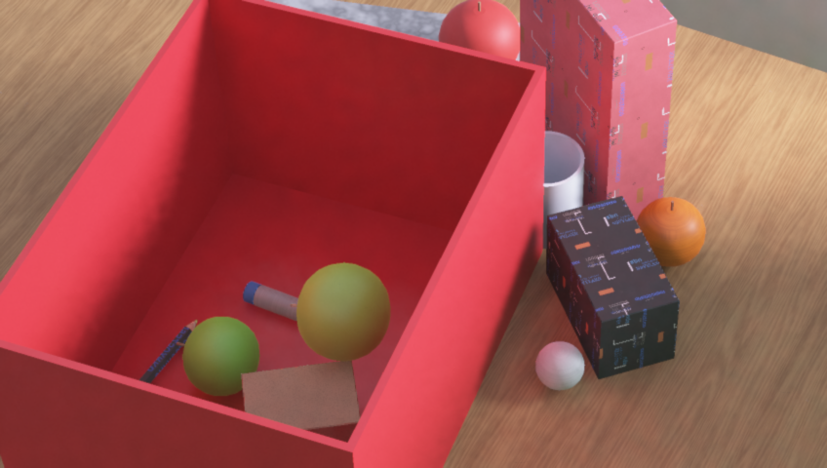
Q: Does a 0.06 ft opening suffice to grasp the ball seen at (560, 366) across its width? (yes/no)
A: No
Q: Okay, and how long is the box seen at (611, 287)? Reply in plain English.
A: Maybe 0.5 ft.
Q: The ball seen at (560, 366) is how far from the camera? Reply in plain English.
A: Looks like 5.5 ft.
